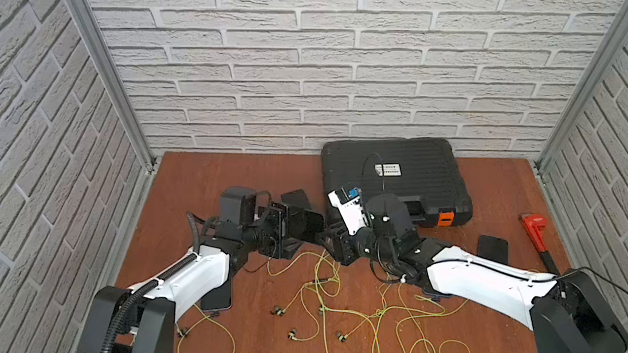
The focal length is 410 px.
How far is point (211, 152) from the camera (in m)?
1.23
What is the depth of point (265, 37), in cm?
97.8
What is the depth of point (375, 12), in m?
0.93
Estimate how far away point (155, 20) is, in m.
0.94
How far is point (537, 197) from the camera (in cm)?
116.1
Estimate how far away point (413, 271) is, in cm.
65.7
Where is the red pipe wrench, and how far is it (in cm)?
(534, 223), 107.7 cm
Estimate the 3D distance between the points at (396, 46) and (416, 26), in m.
0.06
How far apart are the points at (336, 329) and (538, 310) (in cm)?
51.0
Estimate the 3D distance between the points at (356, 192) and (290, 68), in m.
0.45
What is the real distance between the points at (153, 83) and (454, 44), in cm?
76.1
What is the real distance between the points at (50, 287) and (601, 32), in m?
1.33
